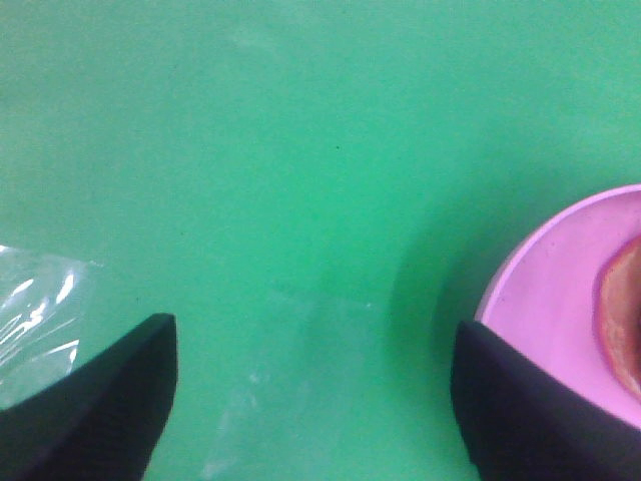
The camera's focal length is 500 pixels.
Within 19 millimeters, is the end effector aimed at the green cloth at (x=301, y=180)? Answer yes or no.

Yes.

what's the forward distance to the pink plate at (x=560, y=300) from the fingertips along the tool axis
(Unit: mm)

133 millimeters.

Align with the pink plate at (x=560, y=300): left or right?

Right.

